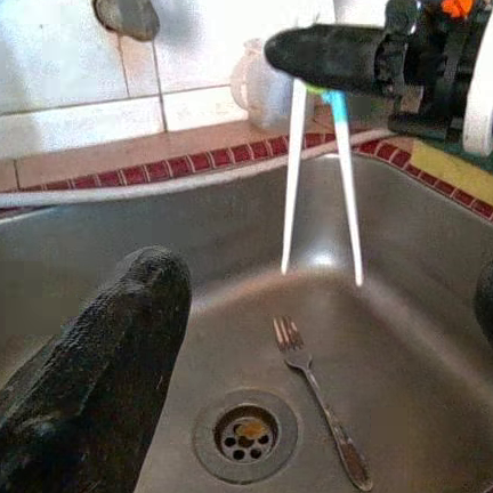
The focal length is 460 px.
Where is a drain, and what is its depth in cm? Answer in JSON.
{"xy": [245, 431], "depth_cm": 36.8}
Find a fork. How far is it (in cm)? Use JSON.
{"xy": [296, 356], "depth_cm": 42.4}
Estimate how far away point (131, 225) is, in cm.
37.6
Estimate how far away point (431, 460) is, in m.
0.35
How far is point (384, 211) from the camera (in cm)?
43.8
